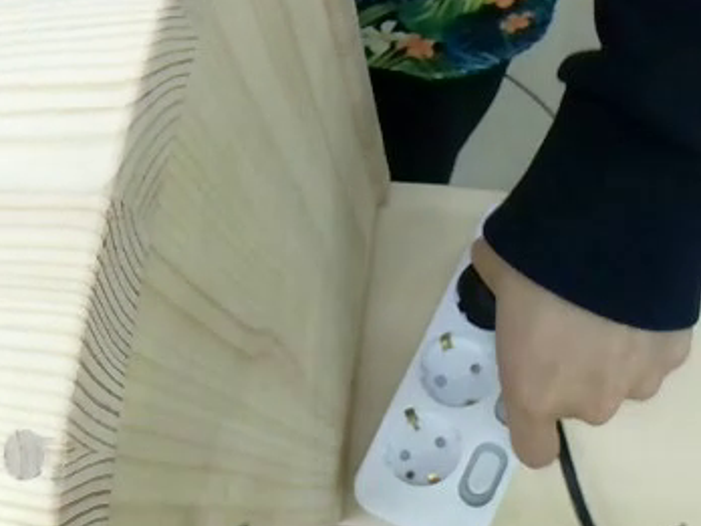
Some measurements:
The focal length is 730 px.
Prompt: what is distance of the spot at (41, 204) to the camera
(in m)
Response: Looking through the camera, the spot at (41, 204) is about 0.118 m away.

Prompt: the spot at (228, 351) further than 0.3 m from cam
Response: Nope.

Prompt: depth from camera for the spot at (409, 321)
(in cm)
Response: The spot at (409, 321) has a depth from the camera of 39.9 cm.

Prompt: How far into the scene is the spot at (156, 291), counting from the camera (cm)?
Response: The spot at (156, 291) appears at a camera distance of 13.6 cm.

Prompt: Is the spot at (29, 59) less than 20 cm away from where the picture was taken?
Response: Yep.

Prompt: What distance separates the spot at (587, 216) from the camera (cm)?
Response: Measured from the camera, the spot at (587, 216) is 26.7 cm away.

